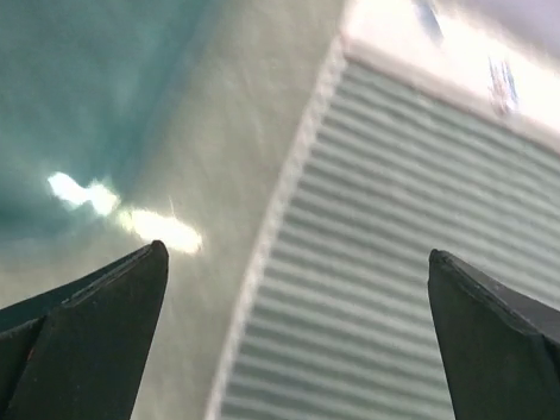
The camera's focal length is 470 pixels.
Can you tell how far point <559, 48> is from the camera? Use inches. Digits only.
19
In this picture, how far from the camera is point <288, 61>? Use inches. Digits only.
16
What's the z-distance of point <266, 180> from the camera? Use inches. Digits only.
16
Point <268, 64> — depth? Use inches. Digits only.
16
